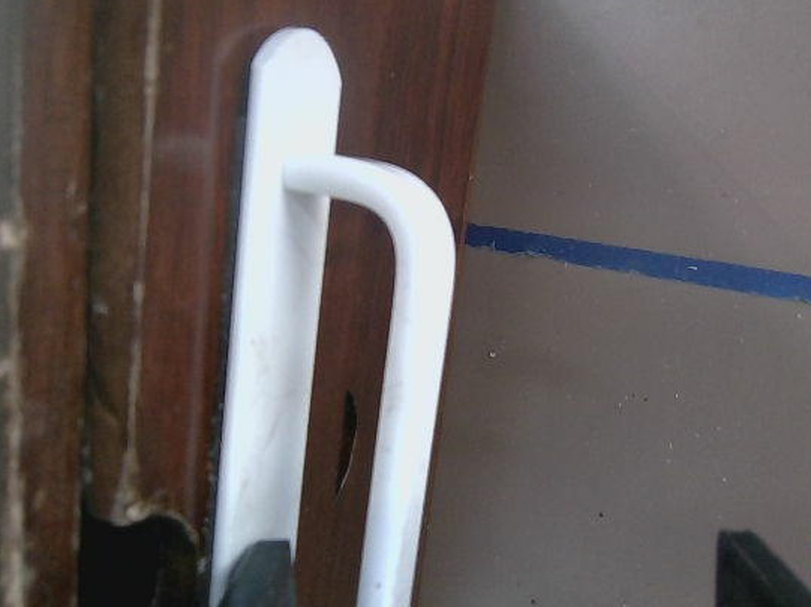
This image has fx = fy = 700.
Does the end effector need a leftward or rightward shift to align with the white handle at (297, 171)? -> left
